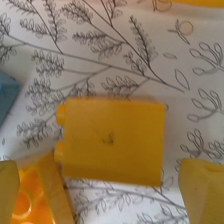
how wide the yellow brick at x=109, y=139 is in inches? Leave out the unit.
1.5
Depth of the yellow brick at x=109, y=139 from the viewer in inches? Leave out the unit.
3.4
